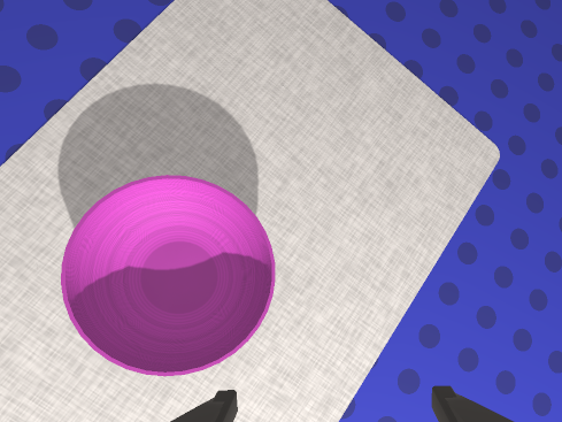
Q1. on the wrist cam picture how far up or down is the surface at x=39, y=231 from where the fingers aim
A1. Up by 0.038 m

Q2. How much should the claw move across and up or down to aim at the surface at x=385, y=260?
A2. Right by 0.058 m, then up by 0.001 m

Q3. Tell me which way, left or right, the TCP should go for the bowl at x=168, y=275.
A3. Left

Q4. remaining gripper advance to the bowl?
A4. 0.213 m

Q5. The surface at x=345, y=361 — how far ahead of the fingertips along the approach axis?
A5. 0.234 m

